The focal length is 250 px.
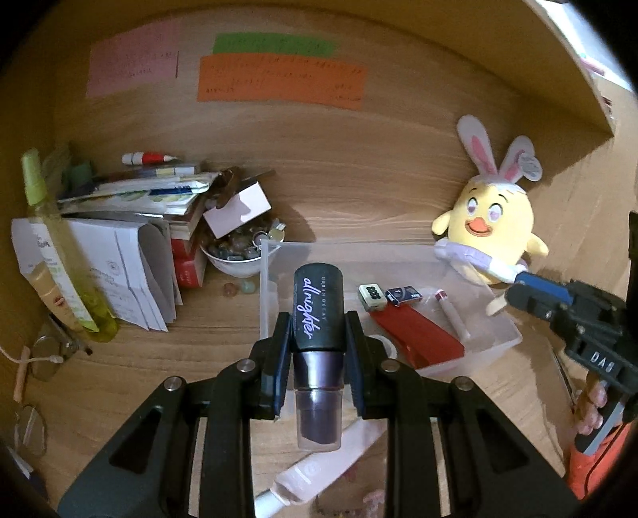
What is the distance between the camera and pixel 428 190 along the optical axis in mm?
382

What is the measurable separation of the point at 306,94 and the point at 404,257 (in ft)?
0.79

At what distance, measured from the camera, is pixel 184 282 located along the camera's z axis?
25.7 centimetres

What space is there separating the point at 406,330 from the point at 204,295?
24.5cm

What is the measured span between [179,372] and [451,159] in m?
0.48

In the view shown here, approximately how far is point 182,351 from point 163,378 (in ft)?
0.13

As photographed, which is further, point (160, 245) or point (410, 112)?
point (410, 112)

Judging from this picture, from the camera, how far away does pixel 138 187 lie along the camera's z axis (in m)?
0.19

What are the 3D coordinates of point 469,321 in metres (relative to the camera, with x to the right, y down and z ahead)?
(0.196, 0.083, 0.269)

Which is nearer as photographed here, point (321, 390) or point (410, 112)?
point (321, 390)

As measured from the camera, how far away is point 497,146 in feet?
1.10

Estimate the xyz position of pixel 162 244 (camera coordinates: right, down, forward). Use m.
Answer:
(-0.153, -0.014, 0.205)

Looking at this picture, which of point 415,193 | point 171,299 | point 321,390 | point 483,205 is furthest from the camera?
point 415,193

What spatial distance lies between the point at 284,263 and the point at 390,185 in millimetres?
215

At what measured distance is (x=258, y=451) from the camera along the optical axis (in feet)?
0.50

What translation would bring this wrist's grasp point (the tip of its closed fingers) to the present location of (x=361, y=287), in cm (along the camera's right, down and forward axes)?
(5.3, 0.2, 17.1)

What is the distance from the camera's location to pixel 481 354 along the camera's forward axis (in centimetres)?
17.0

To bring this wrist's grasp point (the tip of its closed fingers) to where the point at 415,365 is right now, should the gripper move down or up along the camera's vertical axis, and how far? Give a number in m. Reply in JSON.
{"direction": "down", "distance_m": 0.075}

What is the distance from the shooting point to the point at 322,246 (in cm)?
26.2

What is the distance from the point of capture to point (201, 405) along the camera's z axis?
0.212 feet

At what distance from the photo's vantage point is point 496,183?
0.29m

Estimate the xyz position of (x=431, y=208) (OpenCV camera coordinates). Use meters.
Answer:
(0.205, -0.089, 0.408)

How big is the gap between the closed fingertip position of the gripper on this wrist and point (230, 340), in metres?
0.15

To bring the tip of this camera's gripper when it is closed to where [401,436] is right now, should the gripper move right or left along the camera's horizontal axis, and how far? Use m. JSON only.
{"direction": "right", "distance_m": 0.022}

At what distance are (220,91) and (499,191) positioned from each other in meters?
0.41

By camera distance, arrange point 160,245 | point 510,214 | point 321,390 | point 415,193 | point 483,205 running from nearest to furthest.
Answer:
point 321,390, point 160,245, point 510,214, point 483,205, point 415,193
